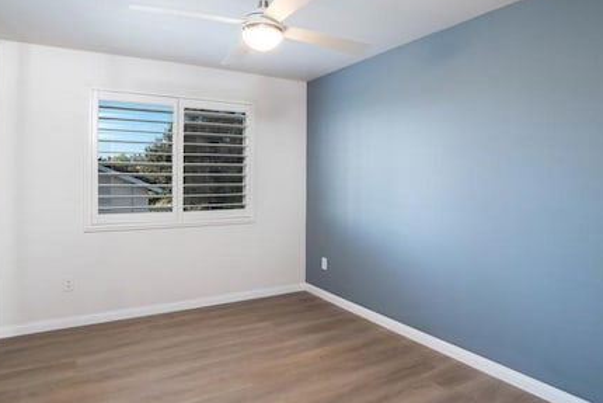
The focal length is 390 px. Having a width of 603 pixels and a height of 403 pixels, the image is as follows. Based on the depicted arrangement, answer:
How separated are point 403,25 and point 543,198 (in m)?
1.57

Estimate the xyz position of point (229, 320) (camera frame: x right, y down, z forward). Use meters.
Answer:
(-0.68, 1.12, 3.65)

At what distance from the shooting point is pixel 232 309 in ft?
13.0

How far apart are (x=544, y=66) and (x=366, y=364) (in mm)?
2297

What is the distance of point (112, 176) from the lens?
359 cm

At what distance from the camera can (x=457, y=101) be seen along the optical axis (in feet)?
9.54

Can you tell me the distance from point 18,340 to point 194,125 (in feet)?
7.86

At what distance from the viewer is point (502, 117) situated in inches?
103

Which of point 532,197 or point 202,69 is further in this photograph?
point 202,69

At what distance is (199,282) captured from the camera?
159 inches

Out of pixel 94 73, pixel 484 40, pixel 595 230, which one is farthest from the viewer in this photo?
pixel 94 73

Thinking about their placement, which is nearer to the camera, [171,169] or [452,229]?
[452,229]

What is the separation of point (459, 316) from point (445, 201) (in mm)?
866

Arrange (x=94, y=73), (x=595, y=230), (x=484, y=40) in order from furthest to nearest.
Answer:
1. (x=94, y=73)
2. (x=484, y=40)
3. (x=595, y=230)

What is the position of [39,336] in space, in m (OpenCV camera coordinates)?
(-2.20, 1.13, 3.25)

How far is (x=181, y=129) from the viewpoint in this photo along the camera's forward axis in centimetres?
386

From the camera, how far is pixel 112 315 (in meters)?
3.62

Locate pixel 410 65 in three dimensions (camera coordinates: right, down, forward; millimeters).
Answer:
(920, -1152, 3276)

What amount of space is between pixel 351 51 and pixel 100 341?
294 cm

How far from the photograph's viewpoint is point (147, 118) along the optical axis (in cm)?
371

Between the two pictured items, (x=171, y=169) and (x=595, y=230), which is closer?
(x=595, y=230)

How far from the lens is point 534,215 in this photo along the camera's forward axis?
2.46m

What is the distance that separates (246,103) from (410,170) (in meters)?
1.95
